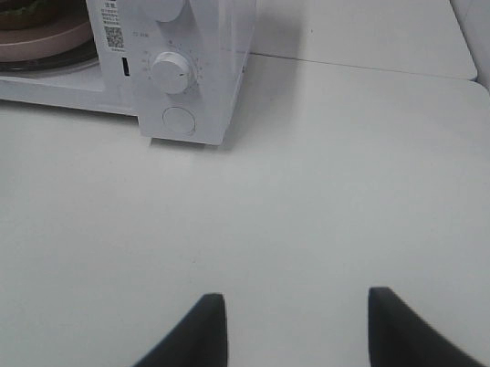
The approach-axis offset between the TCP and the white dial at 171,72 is 350 millimetres.
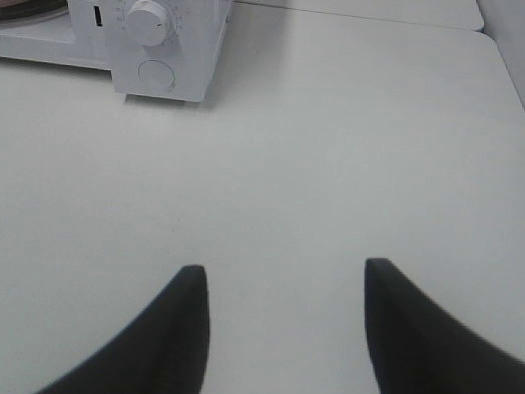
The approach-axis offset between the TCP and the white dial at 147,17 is 347 millimetres.
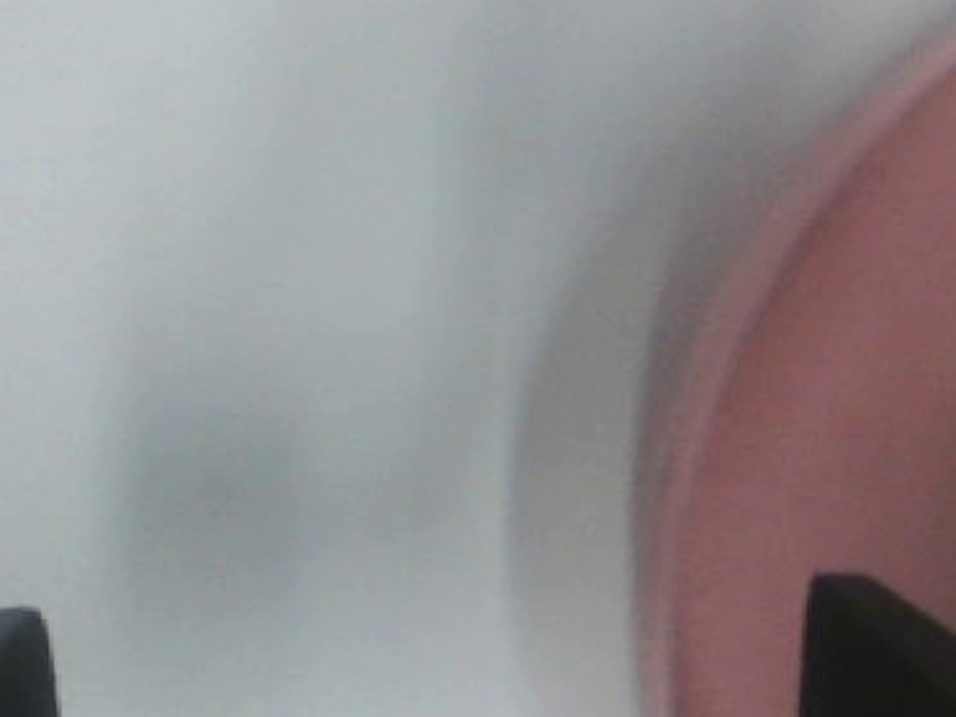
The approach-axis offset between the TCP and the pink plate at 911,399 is 70 millimetres.
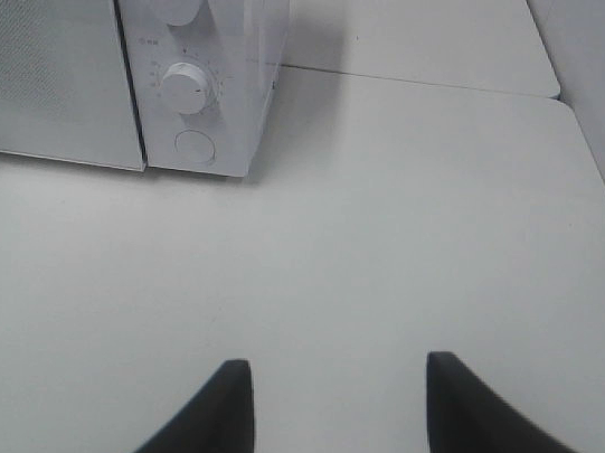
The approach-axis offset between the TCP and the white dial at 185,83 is 348 millimetres.
